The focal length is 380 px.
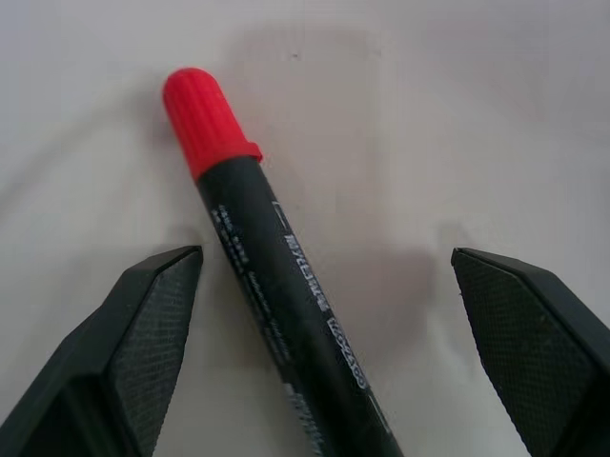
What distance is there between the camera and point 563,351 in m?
0.061

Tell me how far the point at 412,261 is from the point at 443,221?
16 mm

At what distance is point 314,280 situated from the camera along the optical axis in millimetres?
90

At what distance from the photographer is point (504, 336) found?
77 mm

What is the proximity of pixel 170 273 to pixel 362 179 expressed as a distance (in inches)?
2.40

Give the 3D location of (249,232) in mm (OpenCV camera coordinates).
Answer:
(-13, 1, 89)

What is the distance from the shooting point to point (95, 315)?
0.064 meters

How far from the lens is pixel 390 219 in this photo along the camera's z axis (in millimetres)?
110

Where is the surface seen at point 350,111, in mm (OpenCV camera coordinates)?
(14, -37, 117)

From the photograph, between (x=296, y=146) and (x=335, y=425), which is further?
(x=296, y=146)

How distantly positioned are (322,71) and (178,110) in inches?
1.90

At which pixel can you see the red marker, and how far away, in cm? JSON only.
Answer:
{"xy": [277, 296], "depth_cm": 8.5}

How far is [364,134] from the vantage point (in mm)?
116

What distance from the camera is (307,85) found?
118mm

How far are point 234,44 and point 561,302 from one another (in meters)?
0.112

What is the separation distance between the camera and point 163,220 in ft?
0.342

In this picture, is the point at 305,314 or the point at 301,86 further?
the point at 301,86
